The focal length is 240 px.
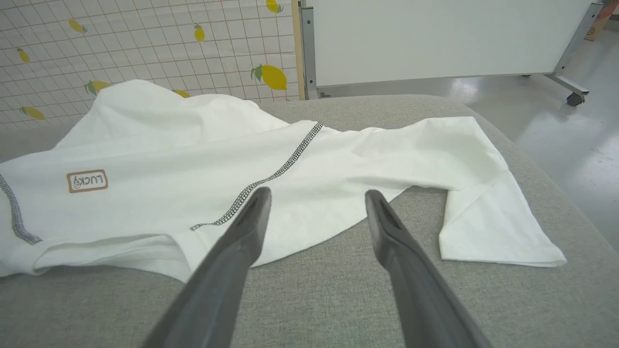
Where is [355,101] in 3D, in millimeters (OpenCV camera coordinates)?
(76, -118, 391)

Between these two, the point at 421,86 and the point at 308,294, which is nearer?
the point at 308,294

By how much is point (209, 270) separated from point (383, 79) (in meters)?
1.112

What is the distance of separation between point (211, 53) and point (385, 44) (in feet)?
2.133

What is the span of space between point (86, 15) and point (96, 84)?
0.223m

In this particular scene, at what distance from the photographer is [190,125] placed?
30.0cm

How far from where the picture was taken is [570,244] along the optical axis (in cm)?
20.6

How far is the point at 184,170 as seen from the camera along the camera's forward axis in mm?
249

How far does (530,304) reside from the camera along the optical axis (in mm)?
168

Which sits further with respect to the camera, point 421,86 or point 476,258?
point 421,86

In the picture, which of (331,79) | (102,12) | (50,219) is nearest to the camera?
(50,219)

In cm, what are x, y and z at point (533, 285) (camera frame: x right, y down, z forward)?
(17.6, 8.9, 17.8)

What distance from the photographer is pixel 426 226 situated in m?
0.208

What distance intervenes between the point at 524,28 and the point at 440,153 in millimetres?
1104

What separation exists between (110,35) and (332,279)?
37.37 inches

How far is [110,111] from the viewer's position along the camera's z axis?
1.027ft

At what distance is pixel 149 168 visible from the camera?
0.246m

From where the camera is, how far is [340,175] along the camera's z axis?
0.233 metres

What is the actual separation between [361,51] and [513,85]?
808 mm

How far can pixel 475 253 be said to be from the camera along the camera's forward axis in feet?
0.629

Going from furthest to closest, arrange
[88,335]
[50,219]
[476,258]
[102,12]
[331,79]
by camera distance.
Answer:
[331,79], [102,12], [50,219], [476,258], [88,335]

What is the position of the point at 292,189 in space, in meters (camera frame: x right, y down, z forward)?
(-0.015, 0.016, 0.223)
